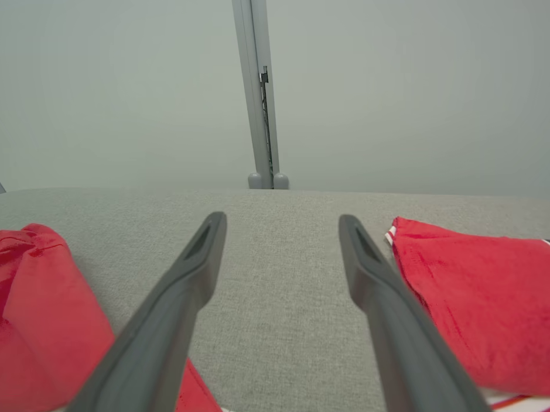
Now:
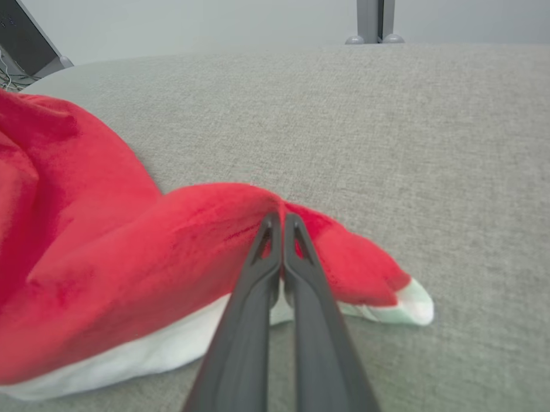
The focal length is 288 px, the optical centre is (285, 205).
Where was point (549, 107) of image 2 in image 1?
[329, 232]
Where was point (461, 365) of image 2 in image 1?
[270, 348]
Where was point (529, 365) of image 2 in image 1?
[296, 343]
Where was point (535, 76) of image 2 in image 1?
[329, 215]
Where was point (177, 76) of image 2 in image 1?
[122, 209]
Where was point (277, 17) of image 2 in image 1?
[197, 157]
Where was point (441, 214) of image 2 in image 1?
[271, 287]
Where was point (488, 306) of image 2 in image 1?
[284, 323]
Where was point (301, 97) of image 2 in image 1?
hidden
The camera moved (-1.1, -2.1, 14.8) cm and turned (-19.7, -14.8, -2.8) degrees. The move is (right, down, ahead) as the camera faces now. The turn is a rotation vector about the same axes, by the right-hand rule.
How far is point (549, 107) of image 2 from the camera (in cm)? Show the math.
In image 1: (329, 232)
Lens distortion: too large to triangulate
Depth ≈ 15.5 cm
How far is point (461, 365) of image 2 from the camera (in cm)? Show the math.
In image 1: (270, 348)
Lens distortion: small
Without the rotation = (270, 348) rotated by (19.7, 14.8, 2.8) degrees = (340, 241)
Shift in y = 241 - 365 = -124 px
Pixels from centre = 241 - 205 = 36 px
Depth = (focal length * move down - pixels from centre * move ahead) / shift = (288 * (-2.1) - 36 * 14.8) / (-124) = (-604.8 - 532.8) / (-124) = -1137.6 / (-124) = 9.2 cm
